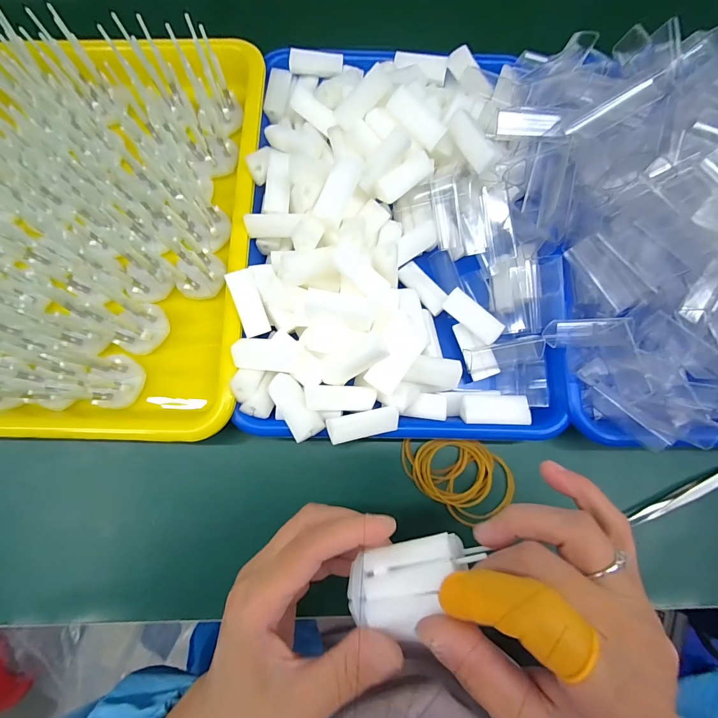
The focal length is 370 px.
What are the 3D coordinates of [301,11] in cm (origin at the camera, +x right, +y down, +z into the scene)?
(-21.8, -132.4, 139.3)

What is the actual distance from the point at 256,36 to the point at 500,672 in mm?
1682

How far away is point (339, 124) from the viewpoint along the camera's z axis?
281 millimetres

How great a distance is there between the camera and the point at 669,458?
0.28 m

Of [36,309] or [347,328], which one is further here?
[36,309]

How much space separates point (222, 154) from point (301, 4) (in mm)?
1548

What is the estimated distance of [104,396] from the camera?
0.831 ft

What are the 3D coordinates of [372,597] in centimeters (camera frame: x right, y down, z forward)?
(0.7, 11.4, 17.4)

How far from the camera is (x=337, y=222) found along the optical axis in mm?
264

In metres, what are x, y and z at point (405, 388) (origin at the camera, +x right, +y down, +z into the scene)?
(0.031, 0.019, 0.242)

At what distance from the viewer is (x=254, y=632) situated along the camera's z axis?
16.9cm

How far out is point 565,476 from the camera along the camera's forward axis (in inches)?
6.96

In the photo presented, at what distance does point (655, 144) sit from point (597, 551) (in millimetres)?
251

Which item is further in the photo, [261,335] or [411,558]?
[261,335]

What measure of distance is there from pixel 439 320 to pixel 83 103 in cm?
33.8

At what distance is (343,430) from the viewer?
0.24 m

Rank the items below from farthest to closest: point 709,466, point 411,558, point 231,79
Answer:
point 231,79 > point 709,466 > point 411,558

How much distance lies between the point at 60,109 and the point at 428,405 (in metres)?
0.36

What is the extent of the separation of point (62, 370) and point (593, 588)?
0.33 meters

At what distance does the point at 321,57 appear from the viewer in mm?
316

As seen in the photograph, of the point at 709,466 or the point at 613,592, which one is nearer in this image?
the point at 613,592

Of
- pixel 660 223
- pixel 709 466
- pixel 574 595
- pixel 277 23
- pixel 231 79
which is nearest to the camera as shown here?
pixel 574 595

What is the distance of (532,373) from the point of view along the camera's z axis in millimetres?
273
